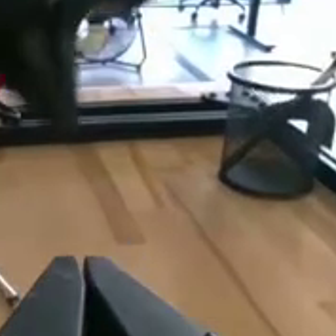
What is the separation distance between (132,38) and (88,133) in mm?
3273

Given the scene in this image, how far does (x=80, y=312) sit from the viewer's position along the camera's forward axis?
0.08m

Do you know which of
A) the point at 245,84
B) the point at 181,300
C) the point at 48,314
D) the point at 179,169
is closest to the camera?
the point at 48,314

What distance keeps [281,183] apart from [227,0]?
4378 millimetres

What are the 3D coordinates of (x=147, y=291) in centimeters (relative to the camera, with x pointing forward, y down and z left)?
(9.0, 1.8, 0.3)

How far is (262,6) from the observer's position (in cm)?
480.3

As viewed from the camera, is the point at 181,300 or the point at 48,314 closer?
the point at 48,314

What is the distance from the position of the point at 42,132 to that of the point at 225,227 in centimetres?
22.1

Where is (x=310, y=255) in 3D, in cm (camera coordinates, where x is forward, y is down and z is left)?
(47.8, 6.4, -9.9)

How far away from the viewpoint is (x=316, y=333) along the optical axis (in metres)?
0.39

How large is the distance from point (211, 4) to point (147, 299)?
15.764 feet

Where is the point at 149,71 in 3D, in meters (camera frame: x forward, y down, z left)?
(3.670, -0.560, 0.125)

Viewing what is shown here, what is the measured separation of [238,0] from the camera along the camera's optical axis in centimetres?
475.8

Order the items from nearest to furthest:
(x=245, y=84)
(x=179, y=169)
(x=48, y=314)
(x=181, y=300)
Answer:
(x=48, y=314) → (x=181, y=300) → (x=245, y=84) → (x=179, y=169)

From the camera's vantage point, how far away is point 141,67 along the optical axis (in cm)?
370.6

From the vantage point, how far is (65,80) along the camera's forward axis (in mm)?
327

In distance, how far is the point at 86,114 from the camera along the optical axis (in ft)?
2.21

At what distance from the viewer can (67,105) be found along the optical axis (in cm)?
32.9

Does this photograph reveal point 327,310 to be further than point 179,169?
No

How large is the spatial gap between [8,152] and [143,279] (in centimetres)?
24.0

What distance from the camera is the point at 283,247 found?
0.48 metres

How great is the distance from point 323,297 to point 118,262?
0.14 m
